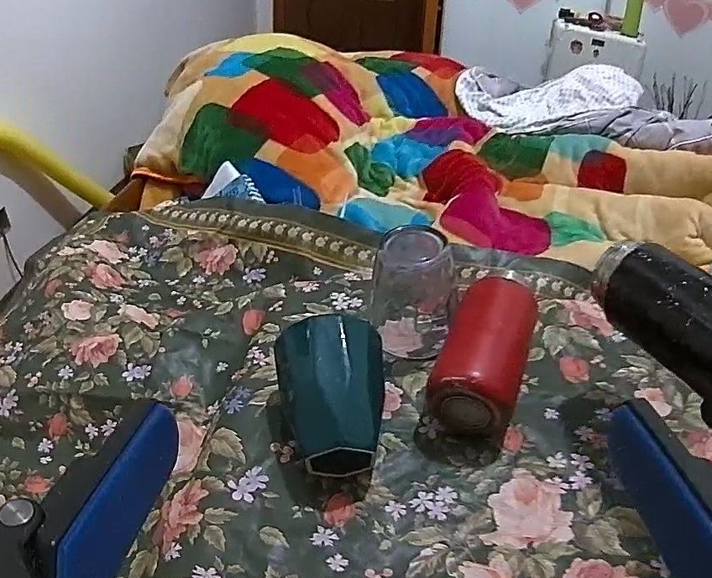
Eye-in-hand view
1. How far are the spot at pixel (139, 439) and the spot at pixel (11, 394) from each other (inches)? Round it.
16
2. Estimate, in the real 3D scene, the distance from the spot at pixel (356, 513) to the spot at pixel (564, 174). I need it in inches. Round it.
27
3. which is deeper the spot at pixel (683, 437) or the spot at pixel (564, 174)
spot at pixel (564, 174)
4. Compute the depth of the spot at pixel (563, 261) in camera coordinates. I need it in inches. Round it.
24
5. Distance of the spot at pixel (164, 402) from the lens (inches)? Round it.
16
